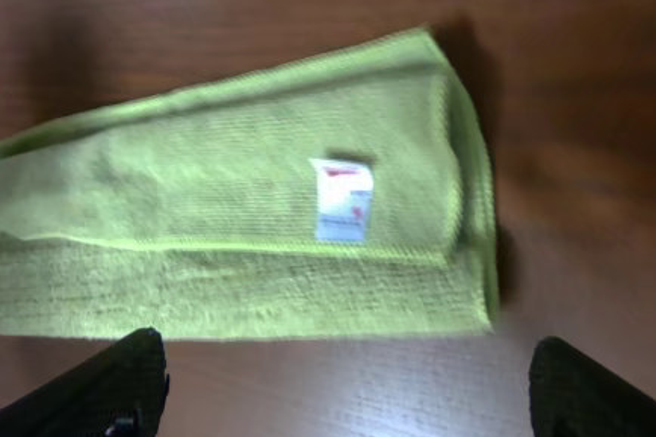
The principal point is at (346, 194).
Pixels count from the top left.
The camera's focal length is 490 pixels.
camera frame is x right, y down, z forward. where is the white care label, in inches?
(0.0, -0.2, 7.5)
